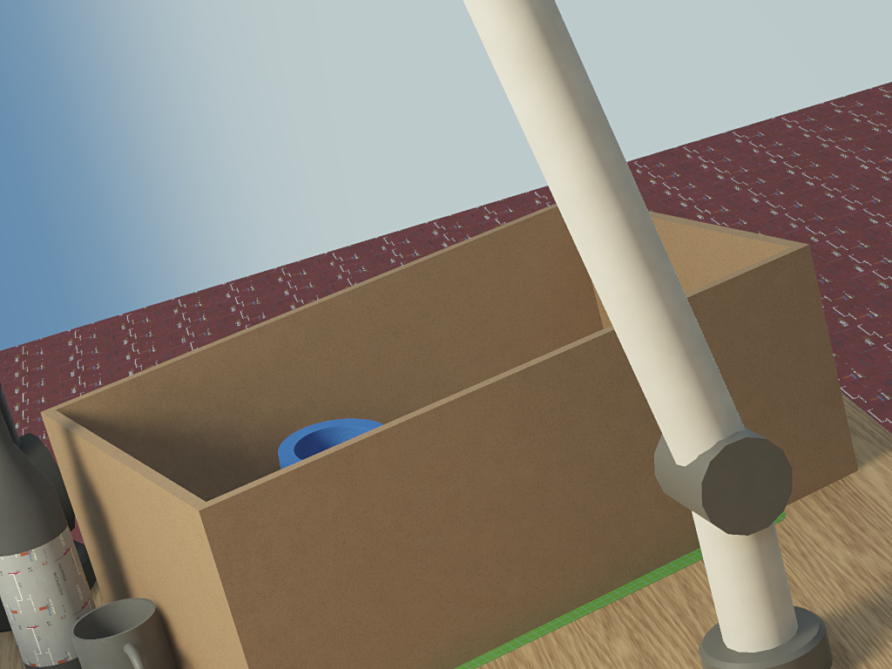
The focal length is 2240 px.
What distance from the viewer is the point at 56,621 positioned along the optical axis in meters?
1.971

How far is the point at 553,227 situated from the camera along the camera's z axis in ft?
7.526

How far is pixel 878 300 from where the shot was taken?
16.772ft

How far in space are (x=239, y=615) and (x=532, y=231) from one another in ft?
2.175

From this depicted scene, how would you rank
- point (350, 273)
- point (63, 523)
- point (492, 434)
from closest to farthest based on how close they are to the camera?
point (492, 434), point (63, 523), point (350, 273)

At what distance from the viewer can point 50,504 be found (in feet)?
6.424

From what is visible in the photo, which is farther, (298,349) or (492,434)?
(298,349)

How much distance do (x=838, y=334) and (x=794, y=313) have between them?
3.062 m

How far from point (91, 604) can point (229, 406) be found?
25.6 centimetres

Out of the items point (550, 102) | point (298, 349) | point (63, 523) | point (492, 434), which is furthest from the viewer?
point (298, 349)

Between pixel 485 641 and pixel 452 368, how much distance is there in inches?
17.74

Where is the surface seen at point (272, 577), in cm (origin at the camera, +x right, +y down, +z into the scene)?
(-13.7, 19.3, 177.2)

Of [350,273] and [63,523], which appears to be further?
[350,273]

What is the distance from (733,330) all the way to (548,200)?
15.500ft

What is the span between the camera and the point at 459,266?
2.250 metres

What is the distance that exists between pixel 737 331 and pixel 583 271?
39.7cm

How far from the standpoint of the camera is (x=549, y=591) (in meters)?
1.896

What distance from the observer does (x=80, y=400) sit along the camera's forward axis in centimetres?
208.6

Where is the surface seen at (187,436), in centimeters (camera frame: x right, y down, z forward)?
(-24.7, 9.8, 214.2)

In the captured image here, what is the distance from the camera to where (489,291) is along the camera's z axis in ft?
7.450

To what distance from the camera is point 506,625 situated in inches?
74.08

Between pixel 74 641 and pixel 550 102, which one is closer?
pixel 550 102

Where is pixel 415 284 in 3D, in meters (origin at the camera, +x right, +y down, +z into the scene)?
(-0.030, -0.050, 2.230)
